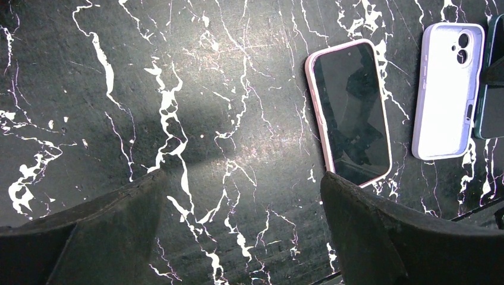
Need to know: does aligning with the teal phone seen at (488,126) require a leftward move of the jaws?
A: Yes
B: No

B

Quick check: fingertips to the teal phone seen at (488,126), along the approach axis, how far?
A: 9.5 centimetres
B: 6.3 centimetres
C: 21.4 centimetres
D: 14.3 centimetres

D

